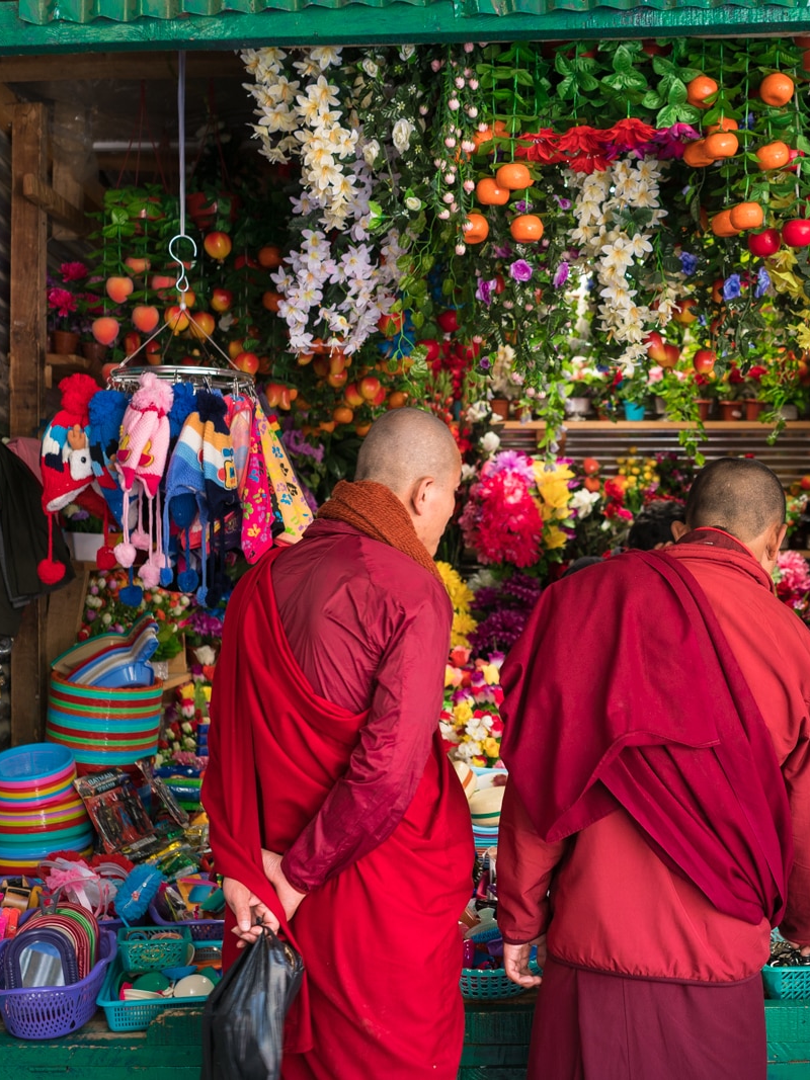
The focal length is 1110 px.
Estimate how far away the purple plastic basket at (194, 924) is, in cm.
303.1
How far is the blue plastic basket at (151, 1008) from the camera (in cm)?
269.5
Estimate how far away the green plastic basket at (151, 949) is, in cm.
285.5
